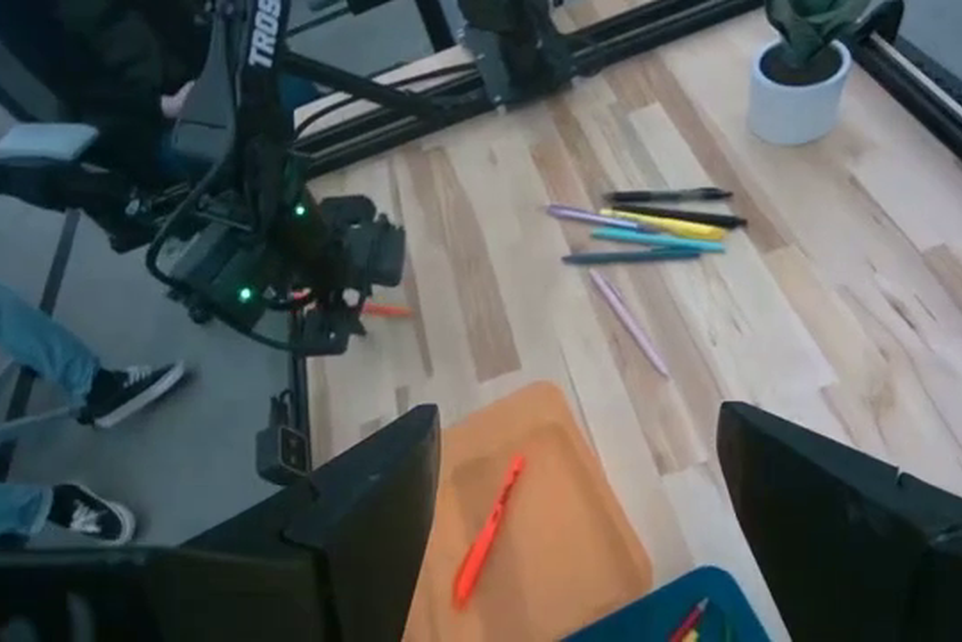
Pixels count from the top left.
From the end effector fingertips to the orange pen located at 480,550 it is 41.9 cm.
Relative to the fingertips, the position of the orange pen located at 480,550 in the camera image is lower.
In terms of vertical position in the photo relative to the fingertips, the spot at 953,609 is further down.
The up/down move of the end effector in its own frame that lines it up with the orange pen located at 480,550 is 29.5 cm down.
